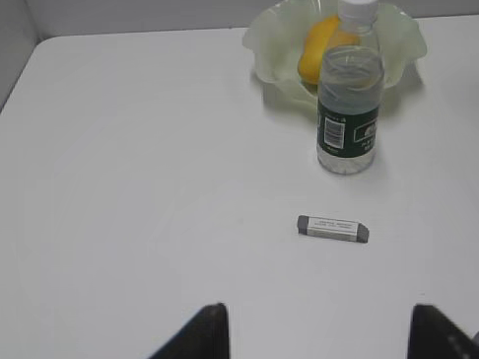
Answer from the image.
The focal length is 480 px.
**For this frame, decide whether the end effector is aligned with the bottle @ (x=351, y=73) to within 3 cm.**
No

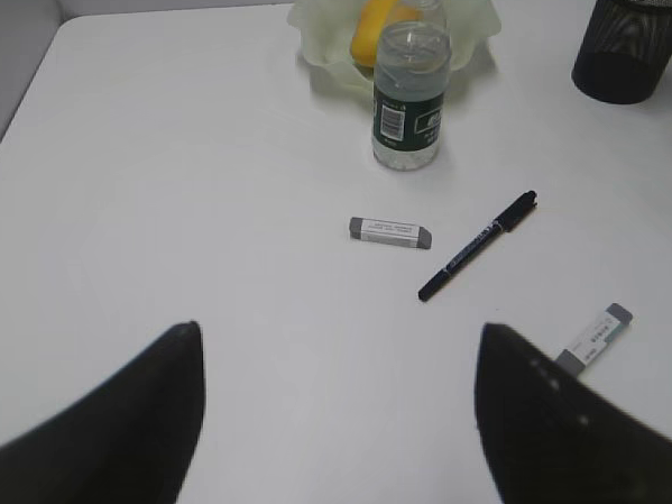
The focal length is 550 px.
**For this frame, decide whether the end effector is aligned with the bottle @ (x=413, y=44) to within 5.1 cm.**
No

